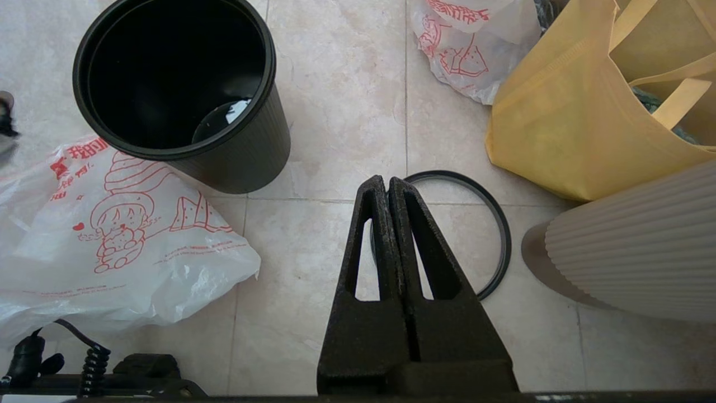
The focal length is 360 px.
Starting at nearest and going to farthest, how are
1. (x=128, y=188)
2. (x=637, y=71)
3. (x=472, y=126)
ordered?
(x=637, y=71) → (x=128, y=188) → (x=472, y=126)

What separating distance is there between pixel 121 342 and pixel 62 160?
1.140 feet

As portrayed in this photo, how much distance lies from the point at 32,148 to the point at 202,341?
20.46 inches

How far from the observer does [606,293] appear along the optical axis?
48.1cm

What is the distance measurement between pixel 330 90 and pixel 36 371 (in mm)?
614

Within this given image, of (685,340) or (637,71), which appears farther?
(685,340)

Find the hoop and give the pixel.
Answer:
[500, 222]

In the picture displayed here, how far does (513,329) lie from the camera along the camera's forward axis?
2.074 feet

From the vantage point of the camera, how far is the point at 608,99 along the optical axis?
1.380 feet

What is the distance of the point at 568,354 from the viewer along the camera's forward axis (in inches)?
24.55

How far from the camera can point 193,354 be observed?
2.016 feet

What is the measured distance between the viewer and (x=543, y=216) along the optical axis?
66.9 cm

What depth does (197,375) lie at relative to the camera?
607 millimetres

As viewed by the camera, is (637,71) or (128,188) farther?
(128,188)

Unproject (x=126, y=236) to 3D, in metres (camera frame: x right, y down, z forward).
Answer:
(-0.358, 0.049, 0.551)

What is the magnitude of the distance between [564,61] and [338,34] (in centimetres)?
44.1

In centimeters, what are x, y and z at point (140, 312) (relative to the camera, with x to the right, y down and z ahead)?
(-30.5, 15.0, 49.8)

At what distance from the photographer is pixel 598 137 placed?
462 mm
